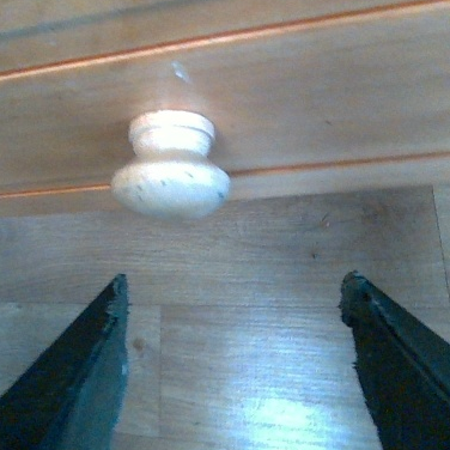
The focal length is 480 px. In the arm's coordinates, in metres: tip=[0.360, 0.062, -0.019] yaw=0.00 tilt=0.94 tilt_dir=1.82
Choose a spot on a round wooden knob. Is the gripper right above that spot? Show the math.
Round wooden knob: at (170, 166)
Spot straight below the gripper: (322, 346)
Offset right in the picture ≈ -0.008 m
Offset up in the picture ≈ 0.022 m
Picture right, in the arm's axes = (cos(yaw), sin(yaw)) = (cos(0.00), sin(0.00)) = (1.000, 0.000)
Picture up, in the arm's axes = (-sin(yaw), cos(yaw)) = (0.000, 1.000)
Move = offset right * picture right + offset up * picture up = -0.008 * (1.000, 0.000) + 0.022 * (0.000, 1.000) = (-0.008, 0.022) m
Goal = tip + move = (0.360, 0.062) + (-0.008, 0.022) = (0.352, 0.084) m
Length of the move = sqrt((-0.008)^2 + 0.022^2) = 0.023 m
Lined up (within 0.02 m)? 0.023 >= 0.02, so no
